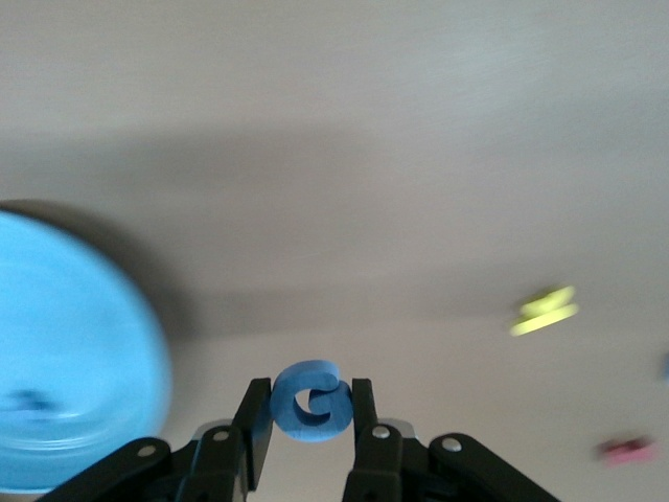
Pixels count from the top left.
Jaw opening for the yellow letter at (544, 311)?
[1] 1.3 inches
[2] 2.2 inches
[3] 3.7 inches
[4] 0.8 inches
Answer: 4
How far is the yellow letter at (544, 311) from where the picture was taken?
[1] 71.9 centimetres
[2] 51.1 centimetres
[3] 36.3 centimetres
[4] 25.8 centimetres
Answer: 4
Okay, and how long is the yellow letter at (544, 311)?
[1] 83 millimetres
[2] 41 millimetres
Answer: 2
